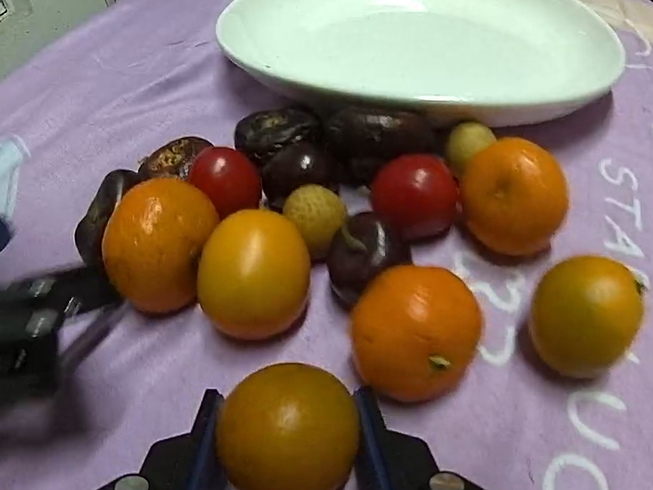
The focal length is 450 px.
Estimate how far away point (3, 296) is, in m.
0.106
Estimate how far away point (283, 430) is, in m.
0.093
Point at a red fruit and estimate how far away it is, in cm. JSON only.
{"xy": [412, 192], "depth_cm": 14.6}
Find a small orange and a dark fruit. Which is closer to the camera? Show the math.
Small orange: at (415, 324), depth ≈ 10.7 cm
Dark fruit: at (367, 245), depth ≈ 13.3 cm
Depths: 10.7 < 13.3
Closer: small orange
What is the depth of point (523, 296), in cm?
13.9
